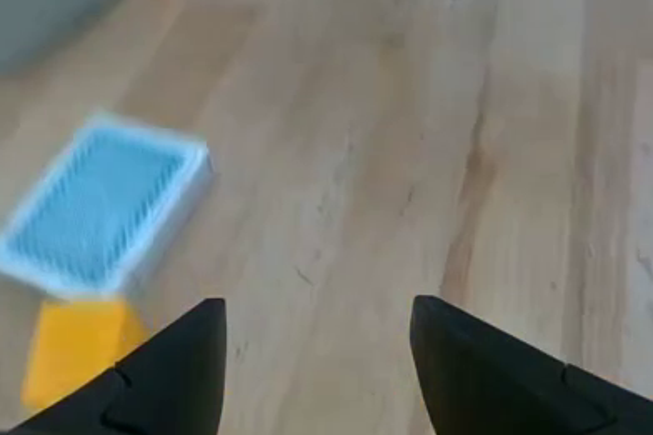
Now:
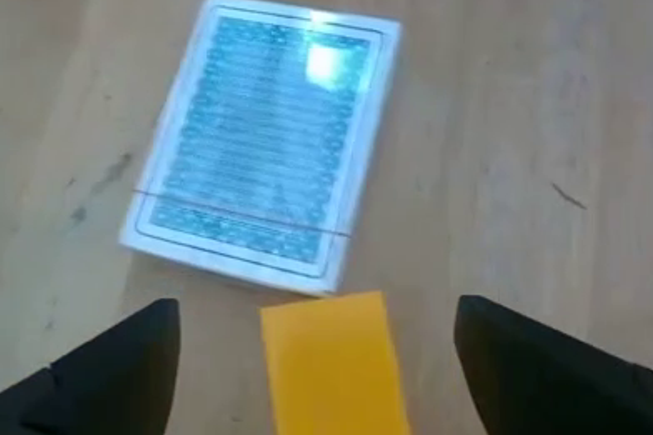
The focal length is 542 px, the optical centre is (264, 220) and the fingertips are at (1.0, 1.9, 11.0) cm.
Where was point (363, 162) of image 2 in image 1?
[157, 226]
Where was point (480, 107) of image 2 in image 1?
[263, 211]
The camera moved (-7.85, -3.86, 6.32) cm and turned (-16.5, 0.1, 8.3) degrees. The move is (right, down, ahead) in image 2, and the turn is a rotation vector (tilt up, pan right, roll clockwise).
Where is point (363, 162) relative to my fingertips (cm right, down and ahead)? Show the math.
Match in image 1: (157, 226)
Lens distortion: small
With the camera's turn undone = (157, 226) rotated by (16.5, -0.1, -8.3) degrees = (143, 83)
Parallax in x = 143 - 363 = -220 px
Pixels from centre = 143 - 264 = -121 px
Depth = (focal length * move right - pixels from centre * move ahead) / parallax = (542 * (-7.85) - (-121) * 6.32) / (-220) = (-4254.7 - (-764.72)) / (-220) = -3489.98 / (-220) = 15.9 cm
Right of the camera = (x - centre x) * depth / focal length = (363 - 264) * 15.9 / 542 = 2.9 cm
Down from the camera = (y - centre y) * depth / focal length = (162 - 220) * 15.9 / 542 = -1.7 cm
Offset = (right, down, depth) - fingertips = (2.9, -1.7, 15.9) - (1.0, 1.9, 11.0) = (1.9, -3.6, 4.9) cm
Between the fingers? no
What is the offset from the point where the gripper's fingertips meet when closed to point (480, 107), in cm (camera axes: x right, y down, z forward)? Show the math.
Match in image 1: (263, 211)
Lens distortion: small
With the camera's turn undone = (263, 211) rotated by (16.5, -0.1, -8.3) degrees = (249, 51)
Parallax in x = 249 - 480 = -231 px
Pixels from centre = 249 - 264 = -15 px
Depth = (focal length * move right - pixels from centre * move ahead) / parallax = (542 * (-7.85) - (-15) * 6.32) / (-231) = (-4254.7 - (-94.8)) / (-231) = -4159.9 / (-231) = 18.0 cm
Right of the camera = (x - centre x) * depth / focal length = (480 - 264) * 18.0 / 542 = 7.2 cm
Down from the camera = (y - centre y) * depth / focal length = (107 - 220) * 18.0 / 542 = -3.8 cm
Offset = (right, down, depth) - fingertips = (7.2, -3.8, 18.0) - (1.0, 1.9, 11.0) = (6.2, -5.7, 7.0) cm
Between the fingers? no
